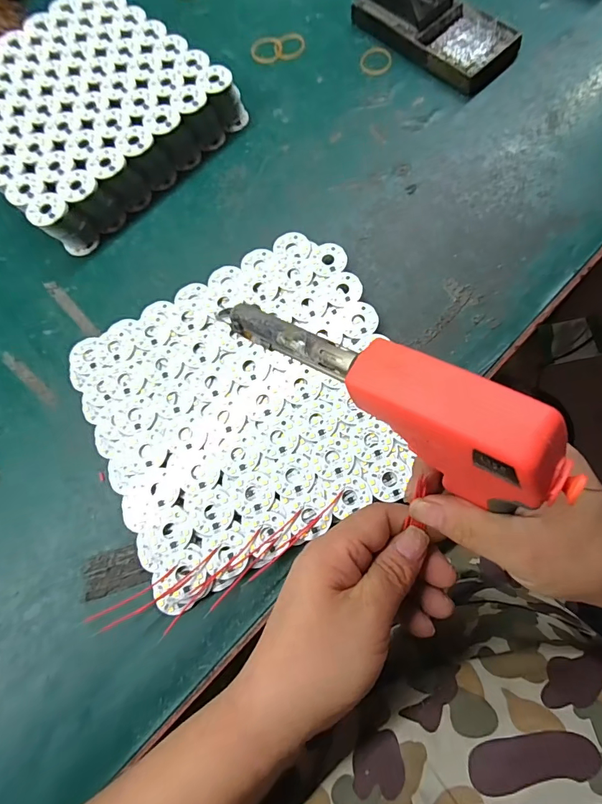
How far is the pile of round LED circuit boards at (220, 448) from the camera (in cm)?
32.1
